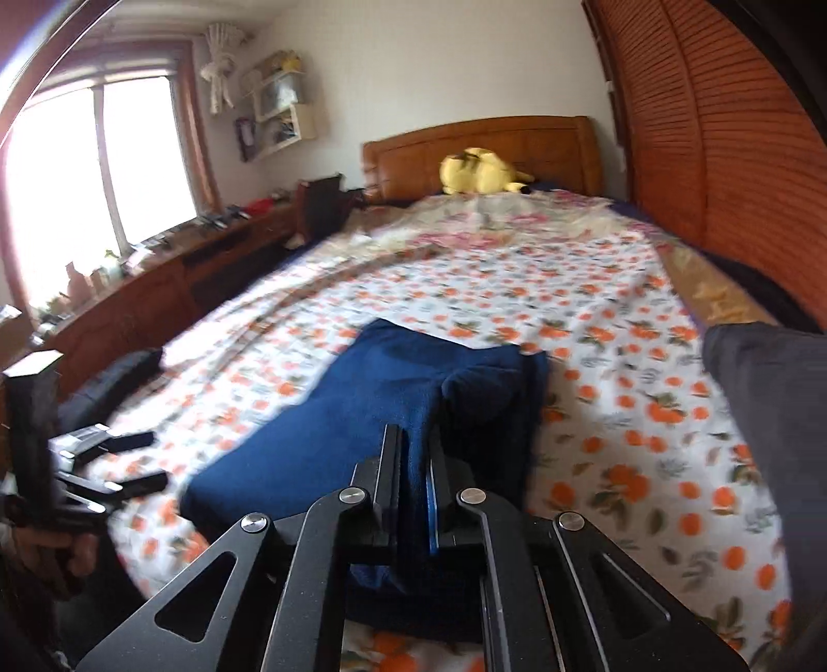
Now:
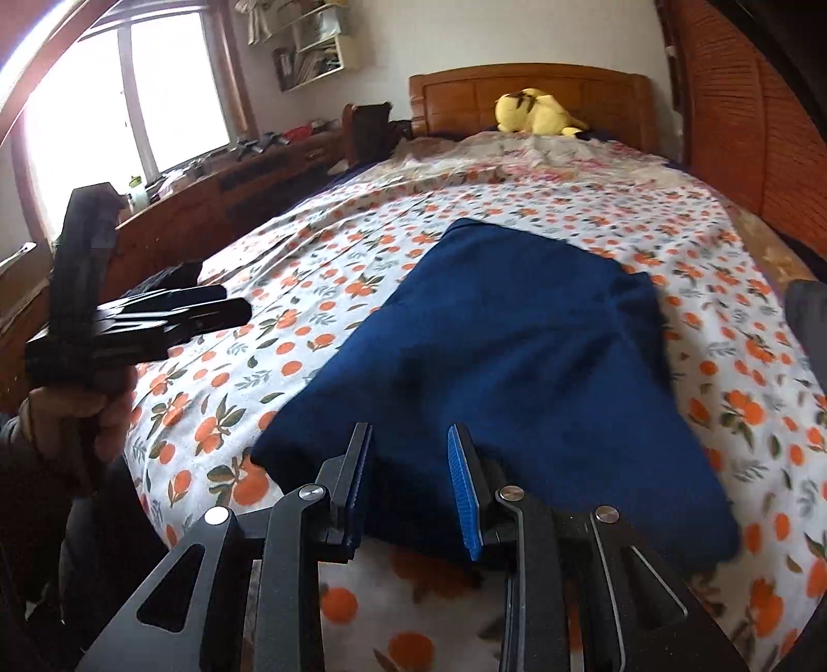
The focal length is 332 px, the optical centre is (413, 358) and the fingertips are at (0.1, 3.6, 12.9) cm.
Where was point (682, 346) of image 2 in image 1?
[566, 425]
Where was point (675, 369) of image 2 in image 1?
[546, 455]
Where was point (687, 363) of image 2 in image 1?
[566, 444]
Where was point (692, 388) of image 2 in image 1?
[563, 472]
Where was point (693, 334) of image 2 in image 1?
[585, 409]
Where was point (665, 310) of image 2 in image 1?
[557, 389]
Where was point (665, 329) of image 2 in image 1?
[550, 411]
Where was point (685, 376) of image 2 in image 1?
[556, 460]
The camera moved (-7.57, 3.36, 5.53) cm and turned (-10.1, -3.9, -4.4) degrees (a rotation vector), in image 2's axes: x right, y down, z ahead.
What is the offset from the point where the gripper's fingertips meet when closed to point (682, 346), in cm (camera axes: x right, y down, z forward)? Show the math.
Same point in image 1: (566, 425)
Lens distortion: too large to triangulate
Depth by eye ~ 20.0 cm
Right of the camera ~ 21.6 cm
Down from the camera ~ -1.0 cm
Offset = (right, down, depth) - fingertips = (21.6, -1.0, 20.0) - (0.1, 3.6, 12.9) = (21.5, -4.6, 7.1) cm
Would the fingertips close on that exact spot? no
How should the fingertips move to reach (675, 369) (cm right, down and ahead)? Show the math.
Same point in image 1: (546, 455)
Lens distortion: too large to triangulate
Depth by eye ~ 18.5 cm
Right of the camera ~ 19.1 cm
Down from the camera ~ 0.8 cm
Offset = (right, down, depth) - fingertips = (19.1, 0.8, 18.5) - (0.1, 3.6, 12.9) = (19.0, -2.8, 5.6) cm
Would the fingertips close on that exact spot? no
